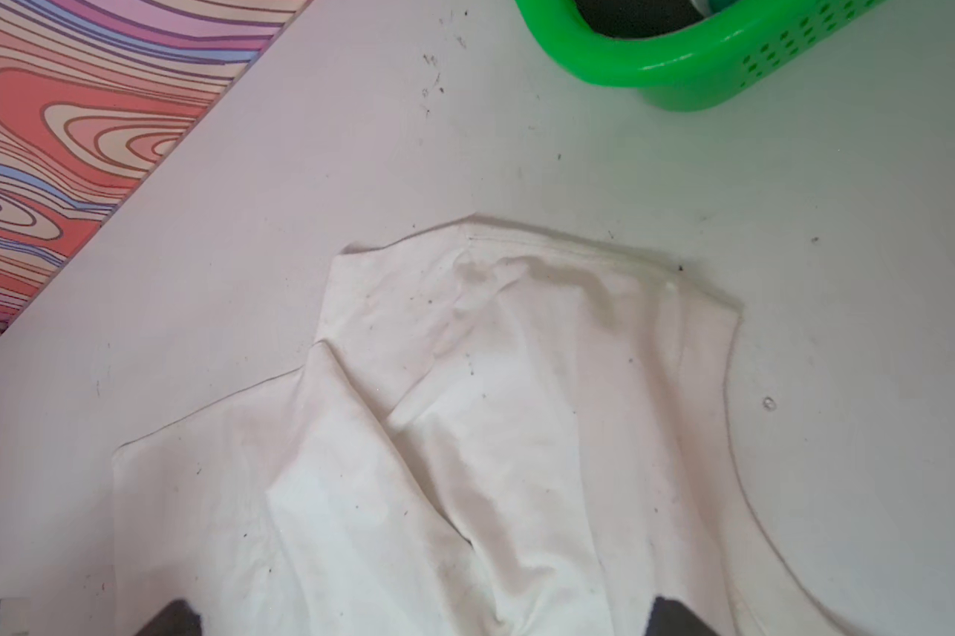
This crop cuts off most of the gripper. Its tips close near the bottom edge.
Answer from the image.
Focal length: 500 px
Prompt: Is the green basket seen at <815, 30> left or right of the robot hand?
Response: right

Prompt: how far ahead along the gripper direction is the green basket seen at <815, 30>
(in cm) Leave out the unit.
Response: 18.7

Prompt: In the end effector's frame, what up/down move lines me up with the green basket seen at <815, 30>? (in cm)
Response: up: 10.4

